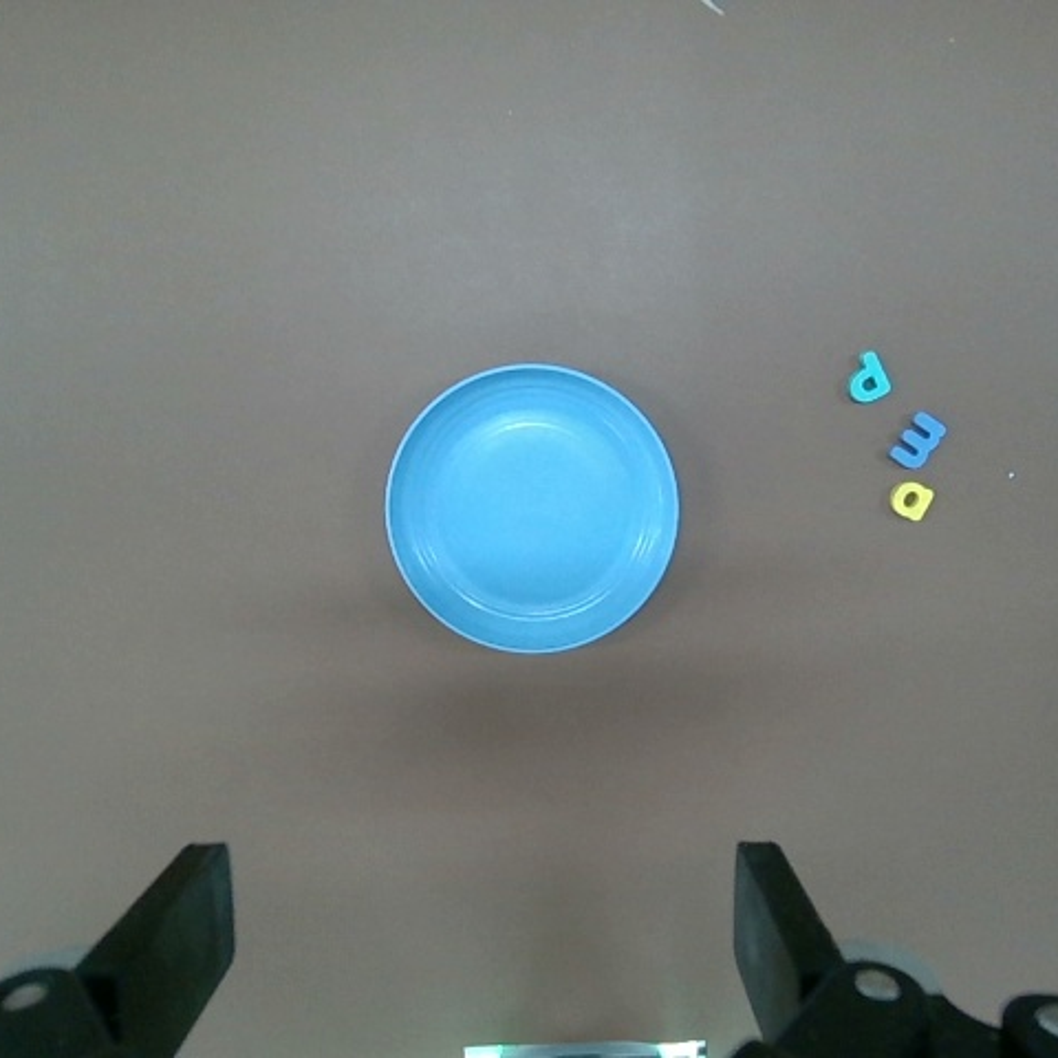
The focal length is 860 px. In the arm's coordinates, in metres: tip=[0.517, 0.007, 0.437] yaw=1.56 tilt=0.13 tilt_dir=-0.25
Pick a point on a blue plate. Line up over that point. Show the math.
Blue plate: at (530, 486)
Where the gripper would land: (544, 492)
Error right in the image ≈ -0.010 m
Error up in the image ≈ 0.005 m
Image right, in the arm's axes = (cos(yaw), sin(yaw)) = (cos(1.56), sin(1.56)) = (0.011, 1.000)
Image up, in the arm's axes = (-sin(yaw), cos(yaw)) = (-1.000, 0.011)
Move = error right · image right + error up · image up = -0.010 · (0.011, 1.000) + 0.005 · (-1.000, 0.011) = (-0.005, -0.010) m
Goal = tip + move = (0.517, 0.007) + (-0.005, -0.010) = (0.512, -0.003) m
Length of the move = √((-0.005)² + (-0.010)²) = 0.011 m
Lined up before the move (within 0.02 m)? 0.011 < 0.02, so yes
